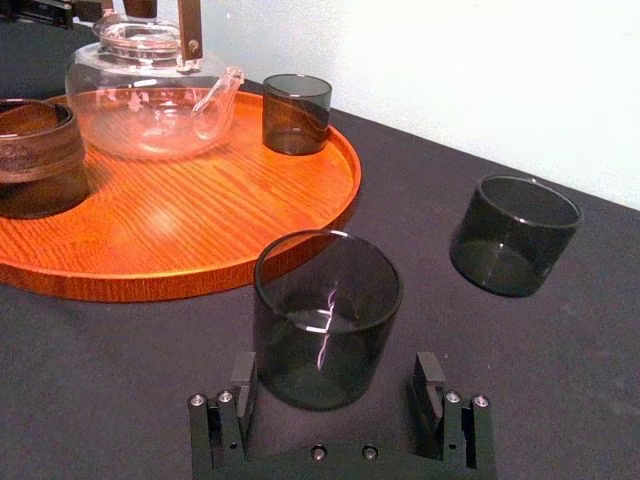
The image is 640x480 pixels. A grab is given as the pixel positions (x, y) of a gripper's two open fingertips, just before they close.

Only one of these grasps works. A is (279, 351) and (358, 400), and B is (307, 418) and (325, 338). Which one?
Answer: B

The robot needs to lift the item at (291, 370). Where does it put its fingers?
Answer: [[226, 336], [393, 390]]

